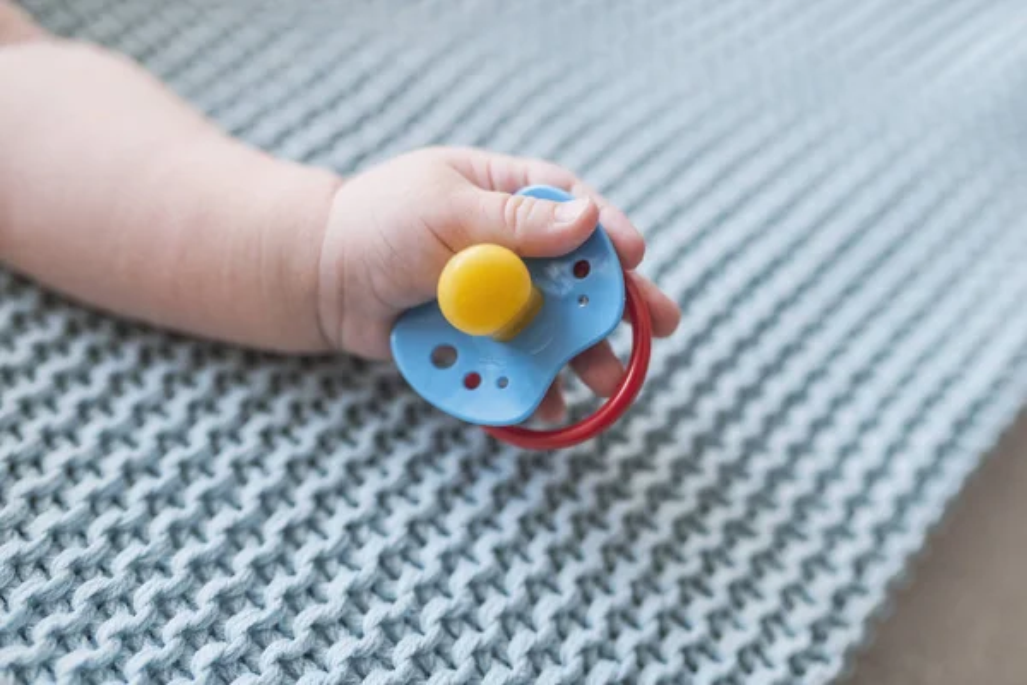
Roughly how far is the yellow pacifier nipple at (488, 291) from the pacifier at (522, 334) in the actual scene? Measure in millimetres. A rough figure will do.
18

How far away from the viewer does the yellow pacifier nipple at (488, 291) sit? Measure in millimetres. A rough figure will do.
226

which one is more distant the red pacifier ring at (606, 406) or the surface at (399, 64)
surface at (399, 64)

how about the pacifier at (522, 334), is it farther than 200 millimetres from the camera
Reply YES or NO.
YES

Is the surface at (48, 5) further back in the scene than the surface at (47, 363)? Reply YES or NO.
YES

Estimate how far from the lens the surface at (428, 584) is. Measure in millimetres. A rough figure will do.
249

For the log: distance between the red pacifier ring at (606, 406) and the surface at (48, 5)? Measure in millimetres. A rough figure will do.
155

